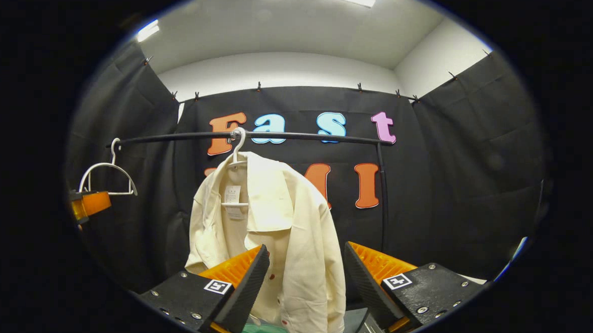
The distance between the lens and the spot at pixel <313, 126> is 105.4 cm.
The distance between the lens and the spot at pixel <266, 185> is 25.1 cm.
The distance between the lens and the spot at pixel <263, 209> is 23.1 cm.
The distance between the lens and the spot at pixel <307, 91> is 114.8 cm.
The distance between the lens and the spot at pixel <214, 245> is 27.3 cm.
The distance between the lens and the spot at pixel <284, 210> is 23.5 cm.
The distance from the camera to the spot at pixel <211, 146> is 100.5 cm.
